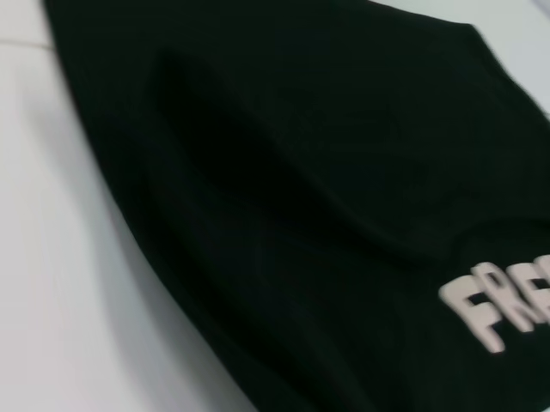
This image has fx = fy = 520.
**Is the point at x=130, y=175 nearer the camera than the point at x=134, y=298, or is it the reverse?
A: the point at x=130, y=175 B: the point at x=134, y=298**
B

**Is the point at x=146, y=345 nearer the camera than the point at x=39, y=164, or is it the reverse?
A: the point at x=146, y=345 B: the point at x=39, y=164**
A

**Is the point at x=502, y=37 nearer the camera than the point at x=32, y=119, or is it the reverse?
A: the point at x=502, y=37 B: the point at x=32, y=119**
B

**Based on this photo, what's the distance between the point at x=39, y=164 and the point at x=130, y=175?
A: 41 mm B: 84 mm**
A

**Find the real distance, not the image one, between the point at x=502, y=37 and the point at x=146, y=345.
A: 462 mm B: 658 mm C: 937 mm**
B

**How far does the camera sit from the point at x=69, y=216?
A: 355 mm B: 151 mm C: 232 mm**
C

